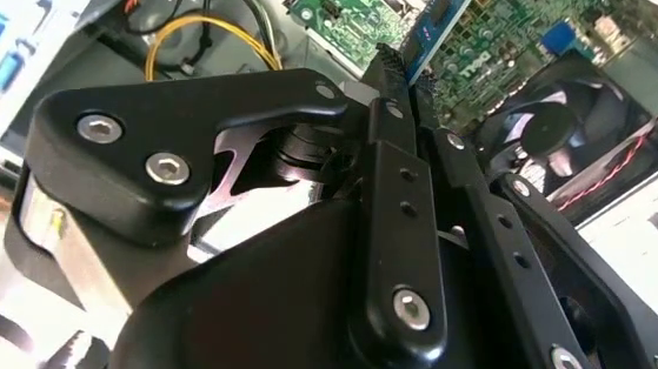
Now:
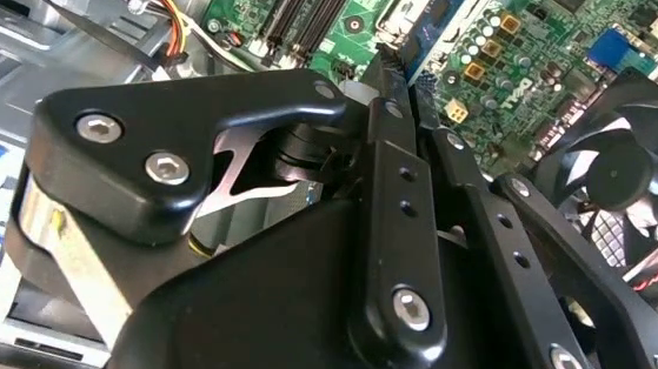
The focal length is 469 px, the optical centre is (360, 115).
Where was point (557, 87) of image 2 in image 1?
[510, 63]
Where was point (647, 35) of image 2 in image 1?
[592, 33]
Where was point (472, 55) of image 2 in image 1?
hidden
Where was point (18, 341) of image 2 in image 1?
[6, 163]
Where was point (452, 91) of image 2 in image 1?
hidden
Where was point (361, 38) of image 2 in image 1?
out of view
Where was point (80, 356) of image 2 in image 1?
hidden
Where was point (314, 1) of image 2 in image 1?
out of view
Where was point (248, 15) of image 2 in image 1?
out of view
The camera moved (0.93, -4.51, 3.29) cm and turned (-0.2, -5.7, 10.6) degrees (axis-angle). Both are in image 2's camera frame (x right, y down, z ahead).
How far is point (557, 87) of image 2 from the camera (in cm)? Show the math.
Match in image 1: (510, 63)
Lens distortion: small
With the camera's turn undone = (510, 63) rotated by (0.2, 5.7, -10.6) degrees = (550, 27)
Shift in y = 27 - 87 = -60 px
Pixels from centre = 27 - 115 = -88 px
Depth = (focal length × move down - pixels from centre × move ahead) / shift = (469 × (-4.51) - (-88) × 3.29) / (-60) = (-2115.19 - (-289.52)) / (-60) = -1825.67 / (-60) = 30.4 cm
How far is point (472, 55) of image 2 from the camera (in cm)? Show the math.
Match in image 1: hidden, so can't triangulate
Depth by eye ≈ 30.2 cm
